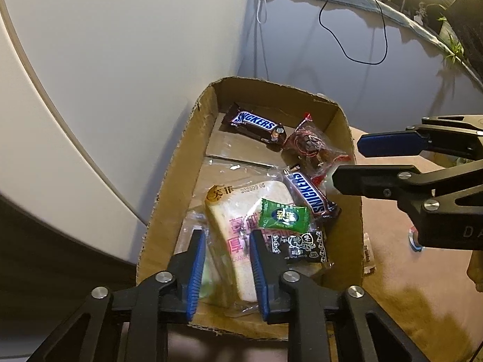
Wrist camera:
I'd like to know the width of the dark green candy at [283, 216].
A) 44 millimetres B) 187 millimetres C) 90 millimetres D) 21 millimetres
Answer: D)
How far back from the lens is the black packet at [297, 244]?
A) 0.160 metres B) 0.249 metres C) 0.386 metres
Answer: A)
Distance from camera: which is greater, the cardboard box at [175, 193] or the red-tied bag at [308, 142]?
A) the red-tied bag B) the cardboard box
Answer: A)
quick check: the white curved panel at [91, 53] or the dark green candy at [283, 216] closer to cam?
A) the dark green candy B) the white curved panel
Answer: B)
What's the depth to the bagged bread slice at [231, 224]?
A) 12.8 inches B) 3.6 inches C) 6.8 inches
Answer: C)
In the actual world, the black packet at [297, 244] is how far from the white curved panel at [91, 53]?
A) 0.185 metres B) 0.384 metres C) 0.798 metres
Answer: A)
